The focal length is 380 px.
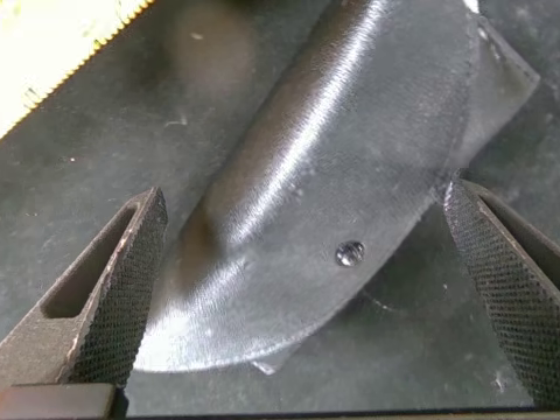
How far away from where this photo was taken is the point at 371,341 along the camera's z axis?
0.553ft

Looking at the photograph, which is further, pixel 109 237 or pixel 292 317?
pixel 292 317

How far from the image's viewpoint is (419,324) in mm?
164

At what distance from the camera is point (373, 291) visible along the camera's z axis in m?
0.160

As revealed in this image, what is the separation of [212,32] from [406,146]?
7.6 cm

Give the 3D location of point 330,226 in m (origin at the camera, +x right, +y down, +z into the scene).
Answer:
(0.016, 0.005, 0.119)

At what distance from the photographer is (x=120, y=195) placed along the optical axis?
154mm

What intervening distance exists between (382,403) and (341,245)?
4.04 inches

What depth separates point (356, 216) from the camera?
4.69 inches

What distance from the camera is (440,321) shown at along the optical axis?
0.533 feet

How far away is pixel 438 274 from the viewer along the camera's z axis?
0.507 ft

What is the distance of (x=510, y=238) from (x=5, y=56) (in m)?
0.137

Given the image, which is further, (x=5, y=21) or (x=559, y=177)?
(x=559, y=177)

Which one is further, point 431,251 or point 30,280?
point 30,280

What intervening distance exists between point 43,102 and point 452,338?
19.4cm

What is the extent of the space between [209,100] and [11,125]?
78mm

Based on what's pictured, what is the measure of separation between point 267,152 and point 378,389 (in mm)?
131

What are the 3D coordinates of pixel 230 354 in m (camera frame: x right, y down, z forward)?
(-0.018, 0.052, 0.137)

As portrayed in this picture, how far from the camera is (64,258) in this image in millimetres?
167

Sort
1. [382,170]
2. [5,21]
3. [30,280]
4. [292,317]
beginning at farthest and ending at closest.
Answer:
1. [30,280]
2. [292,317]
3. [382,170]
4. [5,21]

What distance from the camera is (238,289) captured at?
0.407ft

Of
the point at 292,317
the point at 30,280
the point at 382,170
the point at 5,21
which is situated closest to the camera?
the point at 5,21

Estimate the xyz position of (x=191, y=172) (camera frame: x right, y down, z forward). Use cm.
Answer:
(-3.5, -1.5, 14.8)
